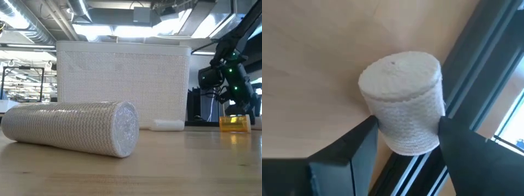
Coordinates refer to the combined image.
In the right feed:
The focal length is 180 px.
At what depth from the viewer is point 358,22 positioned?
93 mm

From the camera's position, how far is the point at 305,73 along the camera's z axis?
8.9cm

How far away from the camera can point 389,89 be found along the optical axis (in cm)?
8.8

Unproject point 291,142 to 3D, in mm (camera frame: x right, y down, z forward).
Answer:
(-58, 25, 99)

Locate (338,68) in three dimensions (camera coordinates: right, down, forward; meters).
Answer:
(-0.030, -0.016, 0.097)

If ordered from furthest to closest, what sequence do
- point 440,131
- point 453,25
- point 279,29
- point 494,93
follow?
point 494,93 > point 453,25 > point 440,131 > point 279,29

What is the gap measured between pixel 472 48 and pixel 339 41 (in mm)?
105

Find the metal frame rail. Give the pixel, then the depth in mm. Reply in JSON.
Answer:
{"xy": [472, 98], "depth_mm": 175}

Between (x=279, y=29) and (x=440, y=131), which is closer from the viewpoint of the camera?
(x=279, y=29)

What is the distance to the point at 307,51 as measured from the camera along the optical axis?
85 millimetres

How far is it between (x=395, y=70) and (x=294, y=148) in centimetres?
7.4

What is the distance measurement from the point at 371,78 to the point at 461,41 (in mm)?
86

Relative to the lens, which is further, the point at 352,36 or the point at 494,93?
the point at 494,93

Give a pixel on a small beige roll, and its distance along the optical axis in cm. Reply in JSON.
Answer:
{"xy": [401, 92], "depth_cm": 8.5}

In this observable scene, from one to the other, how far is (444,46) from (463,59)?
0.023m

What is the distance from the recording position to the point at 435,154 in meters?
0.172

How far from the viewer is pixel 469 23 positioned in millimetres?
137

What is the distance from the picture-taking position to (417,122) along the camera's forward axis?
0.095 metres

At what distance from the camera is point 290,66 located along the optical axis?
0.275ft
